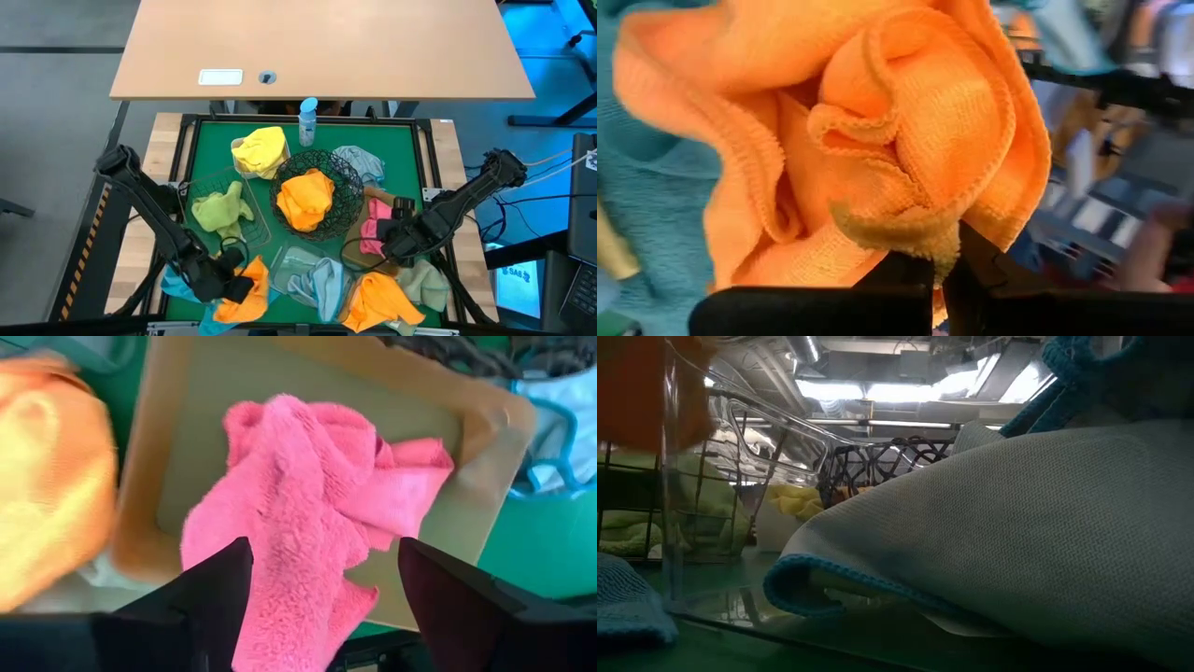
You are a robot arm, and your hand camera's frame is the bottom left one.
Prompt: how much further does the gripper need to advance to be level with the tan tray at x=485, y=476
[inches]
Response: 5.4 inches.

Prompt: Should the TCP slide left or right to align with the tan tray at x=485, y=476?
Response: Right.

